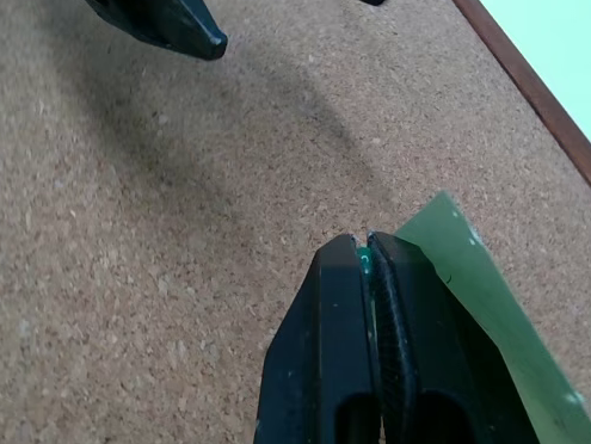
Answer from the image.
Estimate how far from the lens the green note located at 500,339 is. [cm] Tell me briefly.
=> 7.4 cm or so.
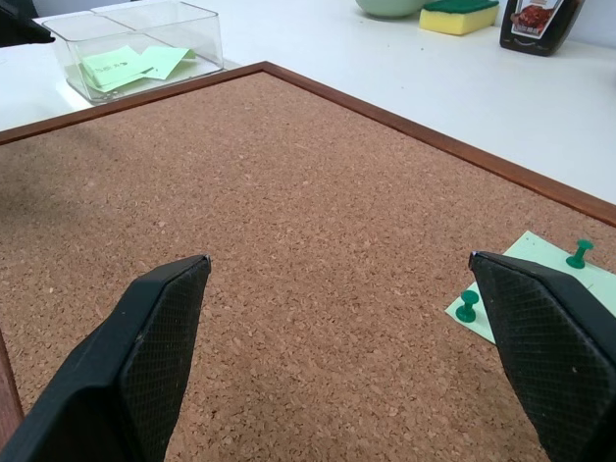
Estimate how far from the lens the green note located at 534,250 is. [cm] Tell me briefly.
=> 19.6 cm or so.
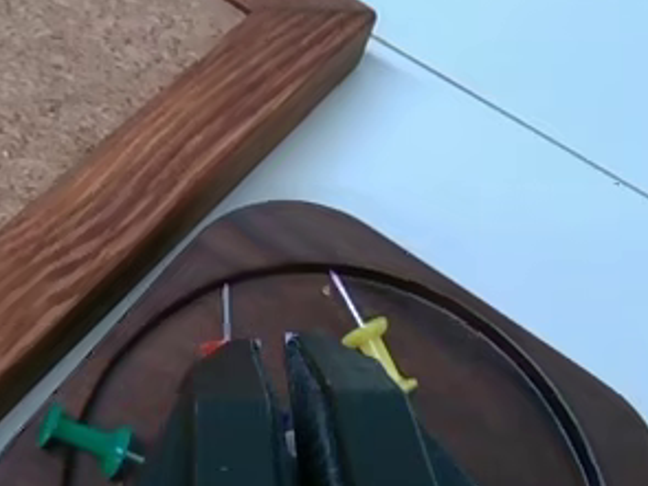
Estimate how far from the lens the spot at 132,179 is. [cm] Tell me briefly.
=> 15.1 cm or so.
